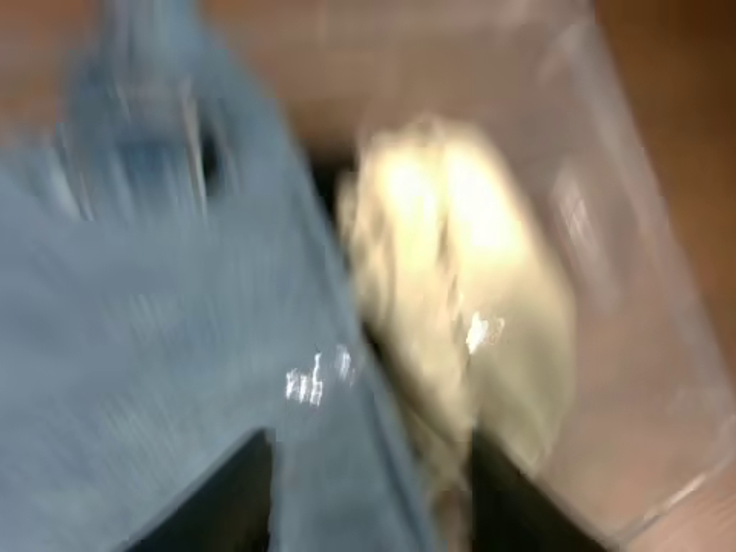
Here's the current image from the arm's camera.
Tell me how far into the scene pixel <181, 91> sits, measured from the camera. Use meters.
roughly 0.168 meters
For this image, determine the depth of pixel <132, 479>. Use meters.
roughly 0.158 meters
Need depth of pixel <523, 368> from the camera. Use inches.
roughly 9.9 inches
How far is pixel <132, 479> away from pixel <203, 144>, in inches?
roughly 4.4 inches
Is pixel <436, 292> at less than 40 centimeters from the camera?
yes
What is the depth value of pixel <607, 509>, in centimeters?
roughly 35.7 centimeters
